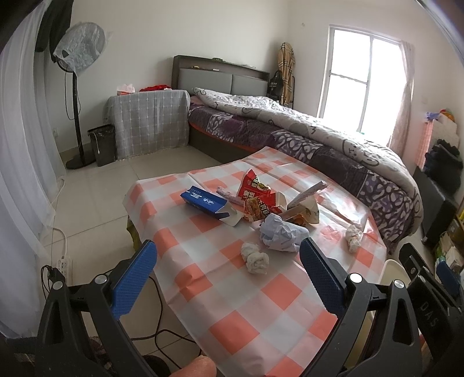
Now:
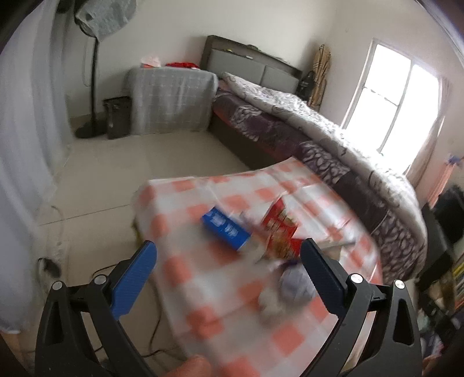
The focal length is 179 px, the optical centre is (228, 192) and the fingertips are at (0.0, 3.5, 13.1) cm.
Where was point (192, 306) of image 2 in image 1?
[178, 268]
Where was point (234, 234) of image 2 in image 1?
[212, 202]
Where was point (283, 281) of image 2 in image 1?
[261, 231]
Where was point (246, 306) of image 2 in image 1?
[232, 263]
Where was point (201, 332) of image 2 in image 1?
[189, 290]
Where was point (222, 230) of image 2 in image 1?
[200, 200]
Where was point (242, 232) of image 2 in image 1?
[219, 200]
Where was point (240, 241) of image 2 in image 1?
[218, 206]
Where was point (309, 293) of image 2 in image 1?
[287, 232]
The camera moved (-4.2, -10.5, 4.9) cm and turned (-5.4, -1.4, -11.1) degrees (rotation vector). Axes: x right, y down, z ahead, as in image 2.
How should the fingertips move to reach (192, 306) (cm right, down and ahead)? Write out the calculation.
Same point in image 1: (178, 268)
Lens distortion: too large to triangulate
Estimated depth ≈ 25.3 cm
Right of the camera ≈ -6.1 cm
Down from the camera ≈ 19.1 cm
From the fingertips = (right, down, depth) - fingertips = (-6.1, 19.1, 25.3) - (0.0, 3.5, 13.1) = (-6.1, 15.6, 12.2) cm
Between the fingers? no
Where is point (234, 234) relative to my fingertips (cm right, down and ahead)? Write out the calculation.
Same point in image 1: (212, 202)
Lens distortion: small
Corrected for the turn = (212, 202) rotated by (5.4, 1.4, 11.1) degrees = (216, 182)
Parallax in y = 182 - 234 = -52 px
Pixels from centre = 182 - 192 = -10 px
Depth = (focal length × move down - pixels from centre × move ahead) / parallax = (179 × (-10.5) - (-10) × 4.9) / (-52) = (-1879.5 - (-49)) / (-52) = -1830.5 / (-52) = 35.2 cm
Right of the camera = (x - centre x) × depth / focal length = (234 - 228) × 35.2 / 179 = 1.2 cm
Down from the camera = (y - centre y) × depth / focal length = (234 - 192) × 35.2 / 179 = 8.3 cm
From the fingertips = (right, down, depth) - fingertips = (1.2, 8.3, 35.2) - (0.0, 3.5, 13.1) = (1.2, 4.8, 22.1) cm
Between the fingers? no
